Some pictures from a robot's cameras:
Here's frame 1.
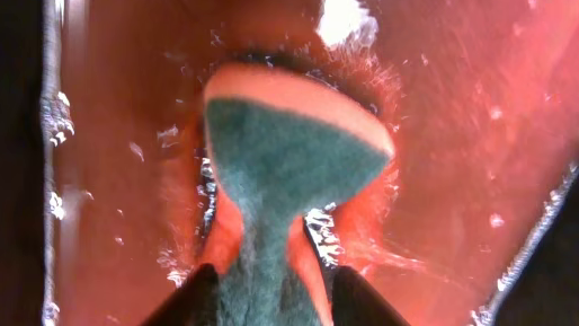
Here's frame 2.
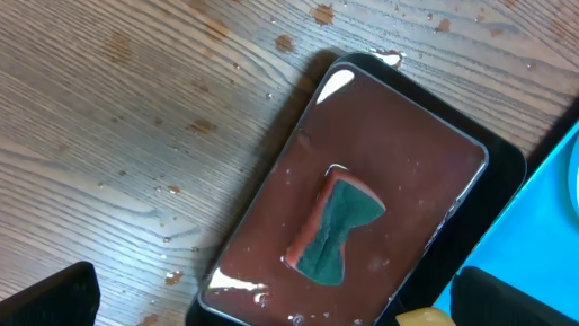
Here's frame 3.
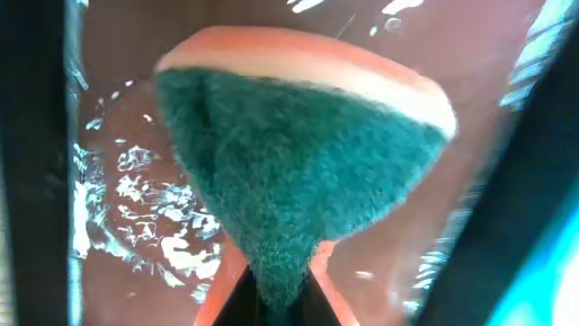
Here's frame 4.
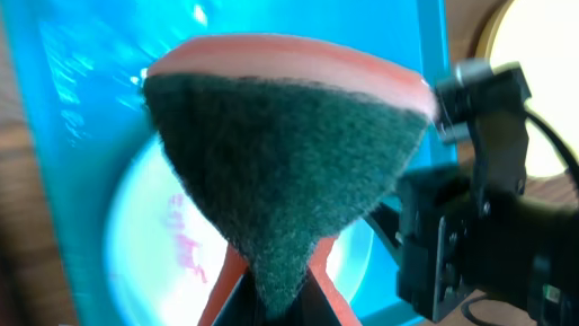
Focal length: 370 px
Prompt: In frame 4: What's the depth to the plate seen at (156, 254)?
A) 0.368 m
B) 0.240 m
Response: B)

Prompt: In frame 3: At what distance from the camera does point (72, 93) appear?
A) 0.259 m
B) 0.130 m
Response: B)

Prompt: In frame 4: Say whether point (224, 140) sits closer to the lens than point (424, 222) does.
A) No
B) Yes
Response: B)

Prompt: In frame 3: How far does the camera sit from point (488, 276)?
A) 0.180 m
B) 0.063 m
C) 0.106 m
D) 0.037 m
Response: A)

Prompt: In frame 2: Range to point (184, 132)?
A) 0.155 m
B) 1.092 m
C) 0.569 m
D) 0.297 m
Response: D)

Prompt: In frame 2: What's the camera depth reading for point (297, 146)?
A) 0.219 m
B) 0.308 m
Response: B)

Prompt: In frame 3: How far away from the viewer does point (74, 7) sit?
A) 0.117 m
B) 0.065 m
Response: A)

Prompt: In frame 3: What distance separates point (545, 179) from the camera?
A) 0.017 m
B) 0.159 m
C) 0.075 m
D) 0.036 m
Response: B)

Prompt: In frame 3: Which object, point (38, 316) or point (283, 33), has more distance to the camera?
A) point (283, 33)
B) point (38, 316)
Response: B)

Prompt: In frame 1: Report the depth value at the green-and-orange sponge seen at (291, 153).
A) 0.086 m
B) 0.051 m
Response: A)

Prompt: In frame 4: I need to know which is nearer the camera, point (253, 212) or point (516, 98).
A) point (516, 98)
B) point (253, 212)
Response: B)

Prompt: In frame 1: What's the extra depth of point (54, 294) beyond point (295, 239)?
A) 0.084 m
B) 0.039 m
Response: B)

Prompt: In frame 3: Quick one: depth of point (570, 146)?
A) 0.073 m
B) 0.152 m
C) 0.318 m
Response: B)

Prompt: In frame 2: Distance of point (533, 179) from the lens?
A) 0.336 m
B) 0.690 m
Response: A)

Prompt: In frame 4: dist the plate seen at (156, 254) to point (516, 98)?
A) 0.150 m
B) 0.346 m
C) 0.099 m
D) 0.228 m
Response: D)

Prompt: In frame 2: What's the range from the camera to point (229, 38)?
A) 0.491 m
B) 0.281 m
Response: B)

